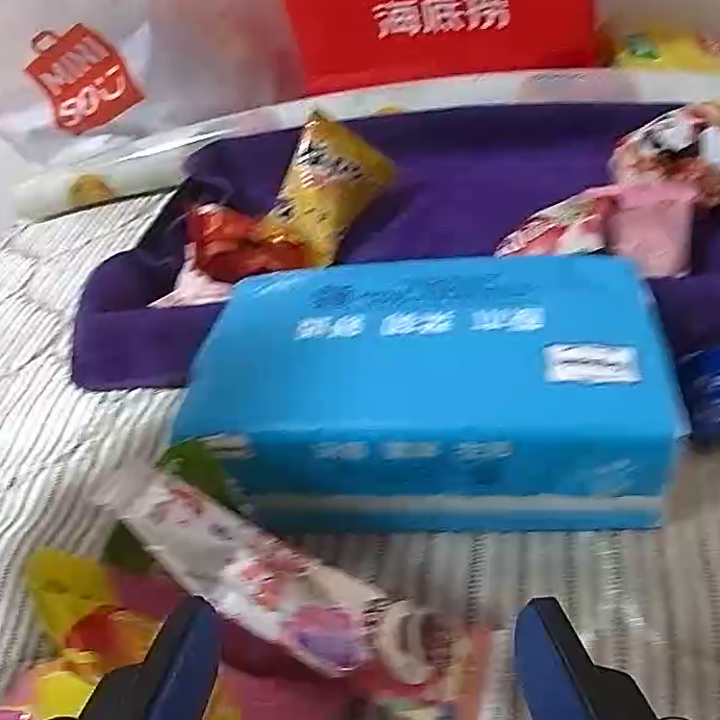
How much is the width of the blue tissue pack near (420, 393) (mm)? 92 millimetres
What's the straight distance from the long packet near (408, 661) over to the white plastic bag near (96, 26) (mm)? 470 millimetres
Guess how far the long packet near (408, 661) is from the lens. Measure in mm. 156 millimetres
